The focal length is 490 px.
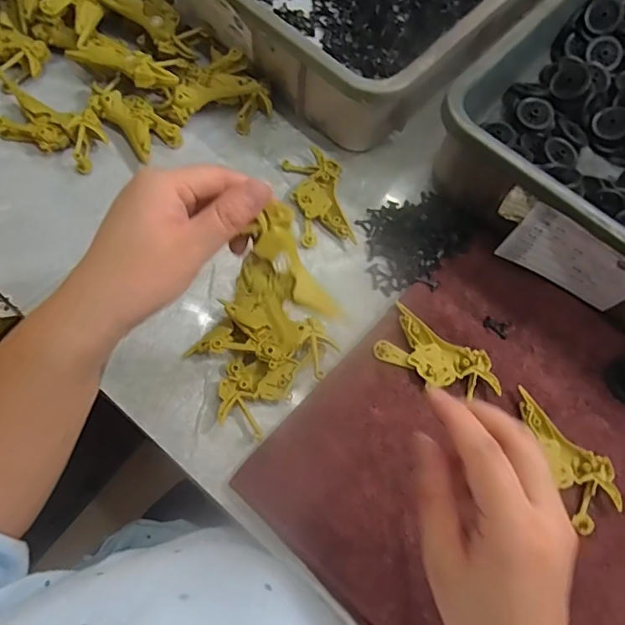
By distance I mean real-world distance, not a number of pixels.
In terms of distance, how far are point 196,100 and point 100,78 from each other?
0.109 meters

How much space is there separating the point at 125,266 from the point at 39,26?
0.401m

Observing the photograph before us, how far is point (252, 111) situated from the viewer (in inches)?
19.52

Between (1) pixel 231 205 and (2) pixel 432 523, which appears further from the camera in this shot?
(1) pixel 231 205

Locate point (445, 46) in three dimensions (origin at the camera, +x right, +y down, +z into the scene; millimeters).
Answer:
(113, -227, 421)

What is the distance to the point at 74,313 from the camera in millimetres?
251

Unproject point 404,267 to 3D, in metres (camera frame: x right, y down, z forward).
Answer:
(0.082, -0.040, 0.443)

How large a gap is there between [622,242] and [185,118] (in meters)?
0.390

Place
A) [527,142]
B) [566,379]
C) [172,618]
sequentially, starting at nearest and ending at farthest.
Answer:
[172,618] < [566,379] < [527,142]

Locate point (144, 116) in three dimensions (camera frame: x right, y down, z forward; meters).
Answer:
(-0.159, -0.186, 0.467)

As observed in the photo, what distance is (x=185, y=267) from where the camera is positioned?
261 mm

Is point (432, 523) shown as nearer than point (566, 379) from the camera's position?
Yes

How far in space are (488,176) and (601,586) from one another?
32.9 centimetres

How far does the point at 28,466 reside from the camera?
0.928 ft

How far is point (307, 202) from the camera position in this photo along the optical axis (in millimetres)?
451

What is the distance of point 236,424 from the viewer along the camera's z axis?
0.387 m

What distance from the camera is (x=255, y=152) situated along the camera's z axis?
1.581 feet

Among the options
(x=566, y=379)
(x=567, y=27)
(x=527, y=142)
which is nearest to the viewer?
(x=566, y=379)

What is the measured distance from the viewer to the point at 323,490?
366mm

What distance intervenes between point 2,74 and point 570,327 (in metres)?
0.580

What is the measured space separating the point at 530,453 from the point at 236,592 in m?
0.163

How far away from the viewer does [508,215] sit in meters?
0.396

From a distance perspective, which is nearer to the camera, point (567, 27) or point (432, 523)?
point (432, 523)
